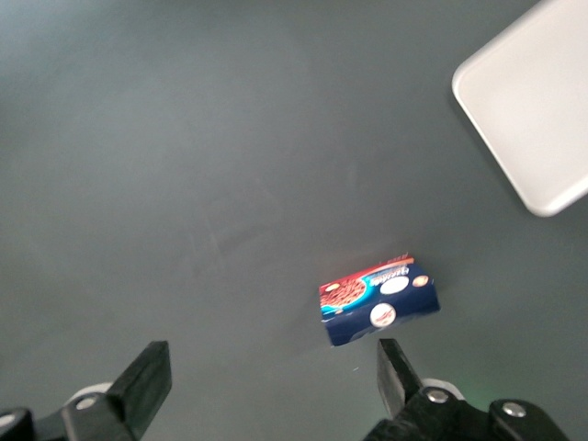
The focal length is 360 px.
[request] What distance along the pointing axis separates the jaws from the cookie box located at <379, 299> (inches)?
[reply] 12 inches
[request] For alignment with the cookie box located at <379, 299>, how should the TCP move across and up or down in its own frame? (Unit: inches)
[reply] right by 5 inches and down by 4 inches
